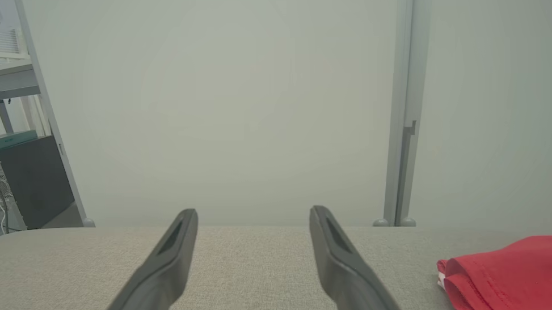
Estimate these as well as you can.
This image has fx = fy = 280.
Question: Which one is closer up, point (282,259) or point (19,69)? Use a full sentence.
Answer: Of point (282,259) and point (19,69), the one in front from the camera's view is point (282,259).

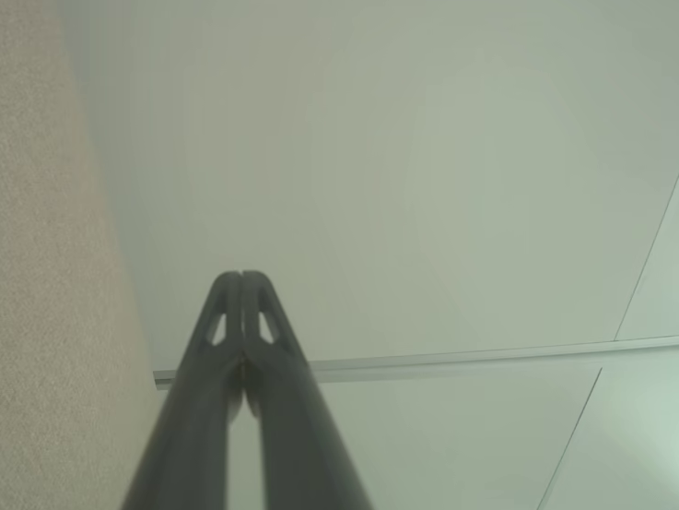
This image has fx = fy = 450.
Question: Which one is closer up, point (450,10) or point (21,81)? Use a full sentence.
Answer: Of point (450,10) and point (21,81), the one in front from the camera's view is point (21,81).

